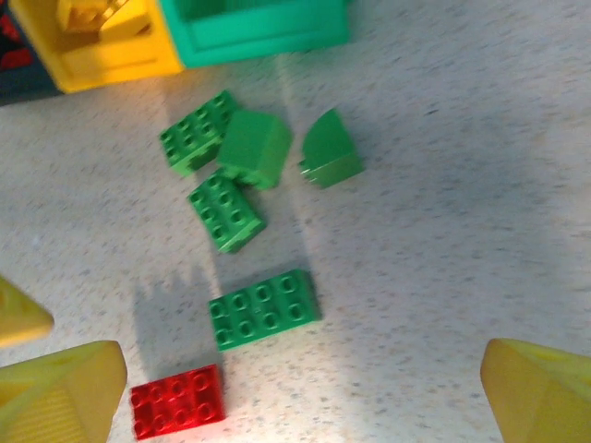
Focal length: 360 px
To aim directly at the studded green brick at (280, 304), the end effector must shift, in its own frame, down.
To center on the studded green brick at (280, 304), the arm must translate left.
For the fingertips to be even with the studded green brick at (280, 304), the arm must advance 9.8 cm.
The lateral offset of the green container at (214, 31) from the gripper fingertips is 5.7 cm left.
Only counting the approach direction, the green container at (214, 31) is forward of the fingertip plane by 20.4 cm.
